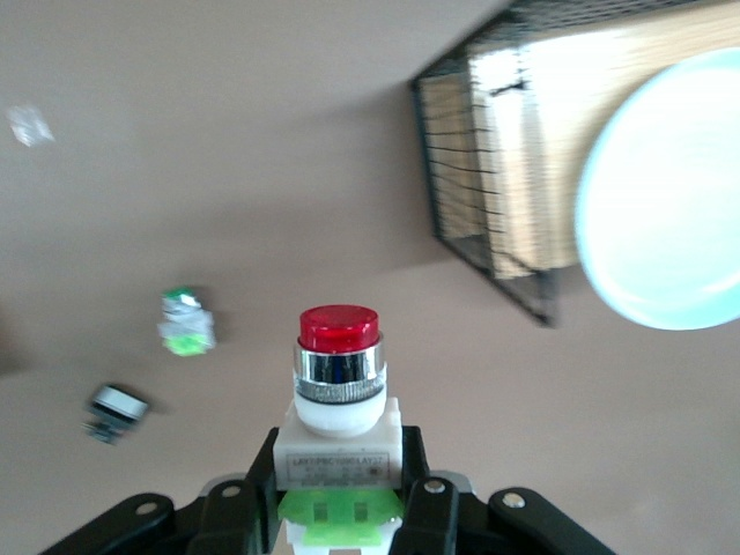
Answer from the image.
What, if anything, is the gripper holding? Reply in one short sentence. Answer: The gripper is holding a red-topped push button with a white and green base.
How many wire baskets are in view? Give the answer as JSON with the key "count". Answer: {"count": 1}
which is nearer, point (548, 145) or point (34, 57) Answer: Point (548, 145)
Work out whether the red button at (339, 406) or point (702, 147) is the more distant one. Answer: Point (702, 147)
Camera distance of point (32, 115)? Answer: 39.5 centimeters
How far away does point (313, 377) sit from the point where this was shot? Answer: 13.2 centimeters
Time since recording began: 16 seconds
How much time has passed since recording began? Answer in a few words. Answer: 16 seconds
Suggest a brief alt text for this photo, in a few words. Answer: Robot gripper above a table with small parts and a wire basket
